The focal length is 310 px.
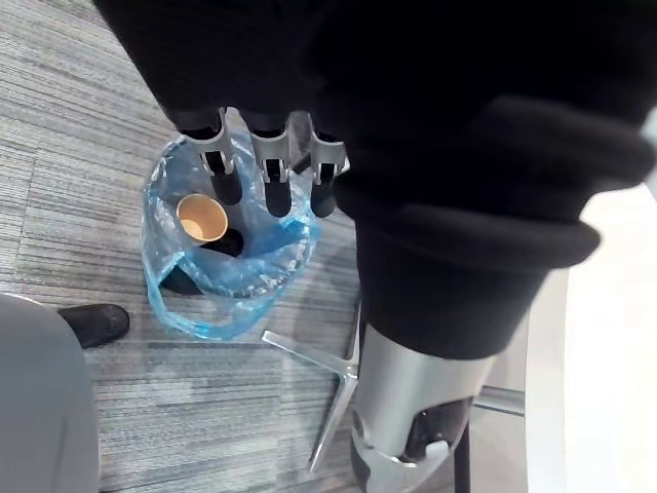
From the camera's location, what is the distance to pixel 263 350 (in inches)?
26.67

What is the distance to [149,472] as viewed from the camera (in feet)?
1.731

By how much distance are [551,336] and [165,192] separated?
42.2 centimetres

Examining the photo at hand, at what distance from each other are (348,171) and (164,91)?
0.048m

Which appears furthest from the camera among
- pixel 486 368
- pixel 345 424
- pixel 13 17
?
pixel 345 424

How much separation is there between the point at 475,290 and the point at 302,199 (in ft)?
1.390

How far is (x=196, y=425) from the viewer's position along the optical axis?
58.0 centimetres

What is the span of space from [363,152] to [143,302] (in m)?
0.616

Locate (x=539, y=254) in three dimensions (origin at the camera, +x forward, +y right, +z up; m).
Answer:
(0.060, 0.039, 0.000)

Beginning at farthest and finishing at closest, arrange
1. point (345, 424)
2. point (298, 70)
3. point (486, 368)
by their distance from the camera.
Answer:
point (345, 424)
point (486, 368)
point (298, 70)

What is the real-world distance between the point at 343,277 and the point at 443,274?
2.533 ft

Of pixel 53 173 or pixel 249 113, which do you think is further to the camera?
pixel 53 173

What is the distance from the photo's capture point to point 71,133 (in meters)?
0.525

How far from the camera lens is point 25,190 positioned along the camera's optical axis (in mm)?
481

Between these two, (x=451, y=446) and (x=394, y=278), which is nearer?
(x=394, y=278)

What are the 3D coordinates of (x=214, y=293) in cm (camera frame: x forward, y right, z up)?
(38.9, -15.4, -4.7)

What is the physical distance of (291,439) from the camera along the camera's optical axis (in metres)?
0.688

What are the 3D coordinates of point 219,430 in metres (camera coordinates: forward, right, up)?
(0.603, -0.228, -0.340)

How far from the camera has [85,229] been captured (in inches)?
20.47

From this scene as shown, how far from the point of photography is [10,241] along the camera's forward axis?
465mm

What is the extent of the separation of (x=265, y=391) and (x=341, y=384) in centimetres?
18.1

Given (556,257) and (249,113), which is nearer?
(556,257)

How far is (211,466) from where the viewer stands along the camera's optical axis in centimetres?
58.7
